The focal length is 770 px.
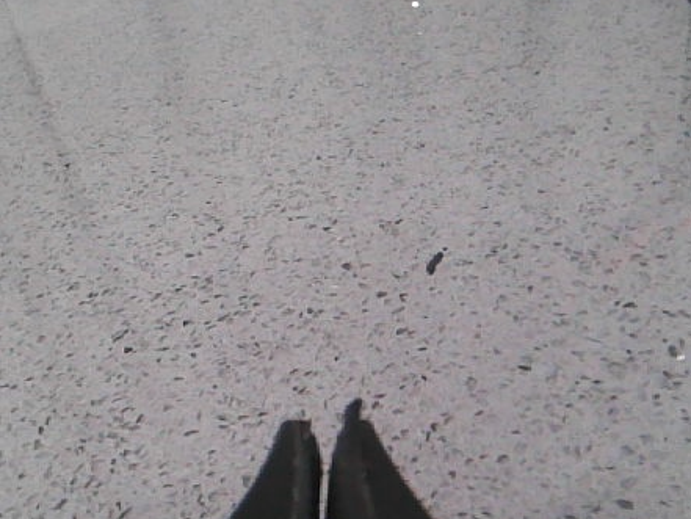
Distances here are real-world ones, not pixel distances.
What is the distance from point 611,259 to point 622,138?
0.216 ft

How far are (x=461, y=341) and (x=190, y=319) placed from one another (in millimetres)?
78

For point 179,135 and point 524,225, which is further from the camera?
point 179,135

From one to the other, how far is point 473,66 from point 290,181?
0.342 feet

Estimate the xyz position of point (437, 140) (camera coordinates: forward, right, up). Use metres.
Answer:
(0.280, 0.033, 0.043)

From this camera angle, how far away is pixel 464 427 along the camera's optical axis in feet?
0.563

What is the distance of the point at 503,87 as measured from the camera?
305 mm

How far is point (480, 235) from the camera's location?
22.8cm

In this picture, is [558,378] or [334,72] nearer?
[558,378]

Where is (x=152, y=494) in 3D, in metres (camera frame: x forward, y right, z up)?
(0.171, -0.043, -0.052)

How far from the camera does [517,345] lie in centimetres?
18.9

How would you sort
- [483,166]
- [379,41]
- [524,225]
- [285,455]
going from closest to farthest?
[285,455] < [524,225] < [483,166] < [379,41]

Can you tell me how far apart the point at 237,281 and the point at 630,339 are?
11.0 cm

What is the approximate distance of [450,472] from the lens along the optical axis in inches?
6.41

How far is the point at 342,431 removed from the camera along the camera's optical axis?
108mm

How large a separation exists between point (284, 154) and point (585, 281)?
0.434 ft

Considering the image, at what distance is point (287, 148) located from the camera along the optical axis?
0.972 ft

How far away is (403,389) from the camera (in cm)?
18.4

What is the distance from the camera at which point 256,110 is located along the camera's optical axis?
0.331m

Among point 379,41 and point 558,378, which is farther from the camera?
point 379,41

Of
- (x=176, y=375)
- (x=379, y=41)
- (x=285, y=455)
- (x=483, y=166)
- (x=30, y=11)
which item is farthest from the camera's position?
(x=30, y=11)

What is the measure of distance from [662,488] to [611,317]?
50 millimetres

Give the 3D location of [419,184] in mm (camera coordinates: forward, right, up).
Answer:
(257, 24, 25)
